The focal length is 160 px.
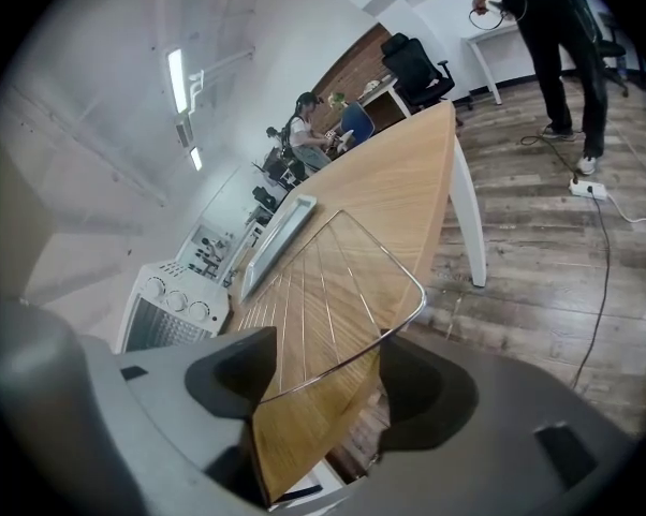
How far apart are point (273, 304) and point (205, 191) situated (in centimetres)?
599.9

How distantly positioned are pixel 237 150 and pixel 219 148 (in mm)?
746

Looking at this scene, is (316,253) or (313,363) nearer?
(313,363)

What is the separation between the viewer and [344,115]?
1.56 meters

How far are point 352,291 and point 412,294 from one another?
54 millimetres

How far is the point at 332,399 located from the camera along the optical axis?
100 millimetres

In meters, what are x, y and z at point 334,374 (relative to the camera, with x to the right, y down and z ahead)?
(0.008, 0.091, 0.112)

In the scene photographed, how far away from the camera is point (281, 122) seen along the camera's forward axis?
9.279 feet

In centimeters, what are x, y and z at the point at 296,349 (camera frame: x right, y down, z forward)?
(-2.8, 9.7, 15.9)

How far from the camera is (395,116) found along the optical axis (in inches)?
74.01

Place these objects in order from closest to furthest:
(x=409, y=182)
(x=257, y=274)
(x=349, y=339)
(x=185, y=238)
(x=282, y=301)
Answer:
1. (x=349, y=339)
2. (x=409, y=182)
3. (x=282, y=301)
4. (x=257, y=274)
5. (x=185, y=238)

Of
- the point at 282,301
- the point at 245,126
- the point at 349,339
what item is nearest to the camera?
the point at 349,339

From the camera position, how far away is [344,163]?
382 mm

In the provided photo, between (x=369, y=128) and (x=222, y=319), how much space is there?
2151 millimetres

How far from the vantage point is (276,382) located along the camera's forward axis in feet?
0.50

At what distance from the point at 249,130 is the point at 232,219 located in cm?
284.1

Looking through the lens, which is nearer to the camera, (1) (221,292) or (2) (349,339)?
(2) (349,339)

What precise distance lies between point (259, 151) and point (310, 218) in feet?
16.64

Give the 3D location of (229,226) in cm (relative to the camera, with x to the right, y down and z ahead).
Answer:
(-316.5, -102.2, 497.1)

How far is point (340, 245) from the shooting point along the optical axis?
0.656 ft

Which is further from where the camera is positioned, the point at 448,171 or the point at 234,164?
the point at 234,164

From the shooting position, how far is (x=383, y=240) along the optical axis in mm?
147

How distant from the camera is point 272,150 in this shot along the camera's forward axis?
3746 mm
